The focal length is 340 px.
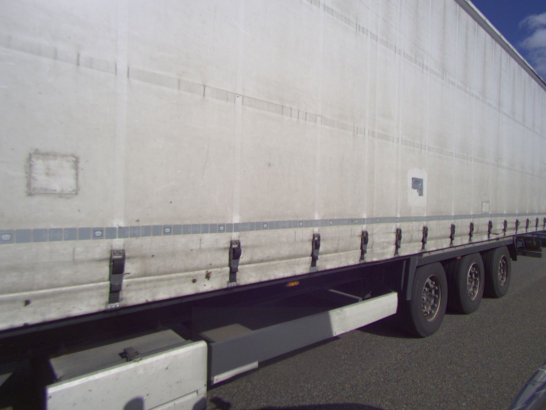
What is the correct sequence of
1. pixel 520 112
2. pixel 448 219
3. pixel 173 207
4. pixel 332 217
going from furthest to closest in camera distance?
pixel 520 112, pixel 448 219, pixel 332 217, pixel 173 207

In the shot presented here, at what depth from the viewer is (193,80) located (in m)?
1.87

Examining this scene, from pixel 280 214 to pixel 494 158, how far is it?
13.8 feet

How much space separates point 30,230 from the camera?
1.47 meters

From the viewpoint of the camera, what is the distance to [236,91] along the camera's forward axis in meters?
2.03

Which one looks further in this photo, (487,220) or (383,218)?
(487,220)

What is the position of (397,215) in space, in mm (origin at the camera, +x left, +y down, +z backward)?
(-1167, 90, -3161)

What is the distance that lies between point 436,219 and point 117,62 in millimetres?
3617

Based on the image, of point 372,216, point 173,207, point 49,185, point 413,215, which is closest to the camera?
point 49,185

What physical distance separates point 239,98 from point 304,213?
90 centimetres

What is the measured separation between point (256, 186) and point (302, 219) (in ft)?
1.87

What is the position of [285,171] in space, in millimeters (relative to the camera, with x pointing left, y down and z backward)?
(-87, -218, -2308)

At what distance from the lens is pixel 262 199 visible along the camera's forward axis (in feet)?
6.76

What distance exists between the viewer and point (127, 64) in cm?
163

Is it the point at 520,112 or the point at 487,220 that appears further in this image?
the point at 520,112

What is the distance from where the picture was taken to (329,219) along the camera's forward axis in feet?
8.43

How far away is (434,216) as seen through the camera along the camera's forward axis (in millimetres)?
3805

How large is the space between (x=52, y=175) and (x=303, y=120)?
153cm

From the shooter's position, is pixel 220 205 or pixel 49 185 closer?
pixel 49 185

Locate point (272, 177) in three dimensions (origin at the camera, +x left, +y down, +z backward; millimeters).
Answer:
(1, -169, -2166)

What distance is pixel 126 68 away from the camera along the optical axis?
162 cm

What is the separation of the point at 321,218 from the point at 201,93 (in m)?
1.27

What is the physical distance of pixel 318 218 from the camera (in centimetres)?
264
